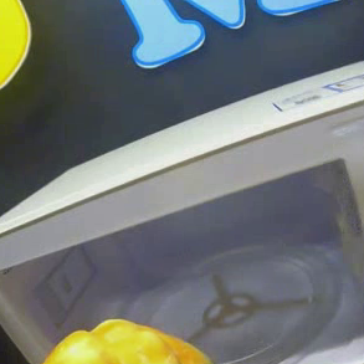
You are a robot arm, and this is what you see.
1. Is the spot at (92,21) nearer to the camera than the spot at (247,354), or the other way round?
The spot at (247,354).
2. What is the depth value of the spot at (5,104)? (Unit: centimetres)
60.2 cm.
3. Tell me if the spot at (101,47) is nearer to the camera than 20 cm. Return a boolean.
False
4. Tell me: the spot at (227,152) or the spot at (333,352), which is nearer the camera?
The spot at (227,152).
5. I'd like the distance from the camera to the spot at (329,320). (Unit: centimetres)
33.6 cm.
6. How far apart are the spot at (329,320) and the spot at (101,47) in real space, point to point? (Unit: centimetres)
49.3 cm.
